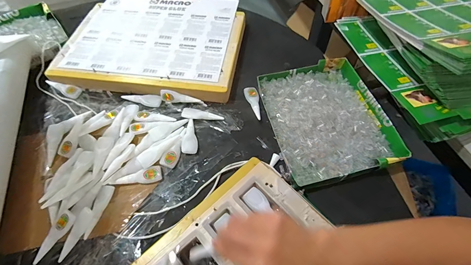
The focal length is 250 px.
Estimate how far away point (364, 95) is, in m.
0.488
